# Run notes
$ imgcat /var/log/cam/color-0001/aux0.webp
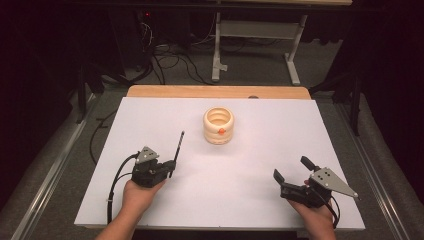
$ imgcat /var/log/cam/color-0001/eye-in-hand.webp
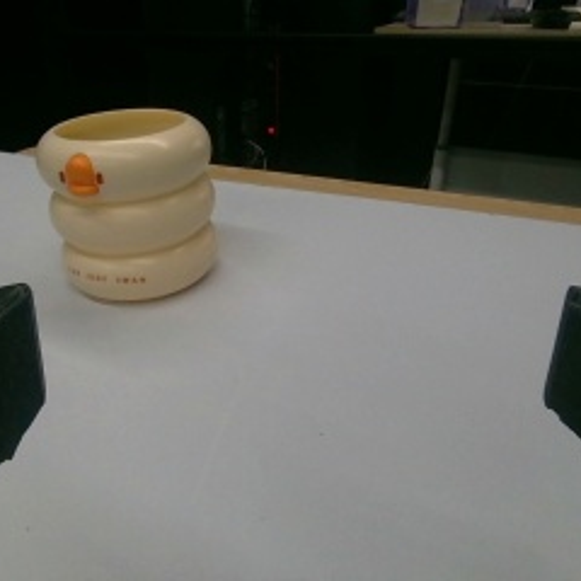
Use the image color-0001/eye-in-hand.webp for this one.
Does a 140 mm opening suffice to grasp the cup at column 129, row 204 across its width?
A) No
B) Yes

B) Yes

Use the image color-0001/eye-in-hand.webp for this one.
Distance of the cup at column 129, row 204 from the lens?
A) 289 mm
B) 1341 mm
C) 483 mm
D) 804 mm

A) 289 mm

